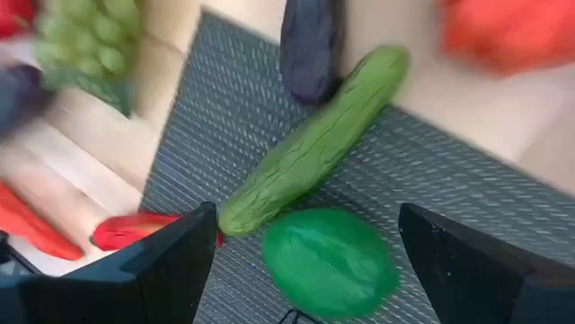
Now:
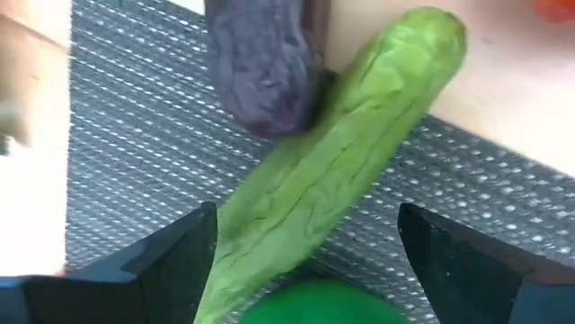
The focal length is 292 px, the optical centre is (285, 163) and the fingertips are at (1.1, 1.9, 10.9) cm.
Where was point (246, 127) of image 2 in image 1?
[294, 97]
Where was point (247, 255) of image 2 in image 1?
[283, 174]
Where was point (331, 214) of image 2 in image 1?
[334, 152]
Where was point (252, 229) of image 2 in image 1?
[288, 157]
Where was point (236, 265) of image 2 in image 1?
[275, 182]
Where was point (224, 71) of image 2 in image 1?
[288, 65]
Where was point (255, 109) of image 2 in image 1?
[302, 85]
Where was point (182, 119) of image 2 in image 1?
[249, 102]
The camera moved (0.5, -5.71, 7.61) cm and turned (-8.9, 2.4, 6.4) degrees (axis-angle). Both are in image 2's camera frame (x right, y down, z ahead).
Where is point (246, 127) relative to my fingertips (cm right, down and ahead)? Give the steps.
Same point in image 1: (294, 97)
Lens distortion: small
Corrected for the turn = (294, 97) rotated by (8.9, -2.4, -6.4) degrees = (272, 47)
Parallax in y = 47 − 127 = -80 px
Pixels from centre = 47 − 163 = -116 px
Depth = (focal length × move down − pixels from centre × move ahead) / parallax = (292 × (-5.71) − (-116) × 7.61) / (-80) = (-1667.32 − (-882.76)) / (-80) = -784.56 / (-80) = 9.8 cm
Right of the camera = (x − centre x) × depth / focal length = (246 − 285) × 9.8 / 292 = -1.3 cm
Down from the camera = (y − centre y) × depth / focal length = (127 − 163) × 9.8 / 292 = -1.2 cm
From the fingertips = (right, down, depth) − fingertips = (-1.3, -1.2, 9.8) − (1.1, 1.9, 10.9) = (-2.4, -3.1, -1.1) cm
Between the fingers? no
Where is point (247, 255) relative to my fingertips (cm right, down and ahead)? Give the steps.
Same point in image 1: (283, 174)
Lens distortion: small
Corrected for the turn = (283, 174) rotated by (8.9, -2.4, -6.4) degrees = (269, 129)
Parallax in y = 129 − 255 = -126 px
Pixels from centre = 129 − 163 = -34 px
Depth = (focal length × move down − pixels from centre × move ahead) / parallax = (292 × (-5.71) − (-34) × 7.61) / (-126) = (-1667.32 − (-258.74)) / (-126) = -1408.58 / (-126) = 11.2 cm
Right of the camera = (x − centre x) × depth / focal length = (247 − 285) × 11.2 / 292 = -1.5 cm
Down from the camera = (y − centre y) × depth / focal length = (255 − 163) × 11.2 / 292 = 3.5 cm
From the fingertips = (right, down, depth) − fingertips = (-1.5, 3.5, 11.2) − (1.1, 1.9, 10.9) = (-2.6, 1.6, 0.3) cm
Between the fingers? maybe
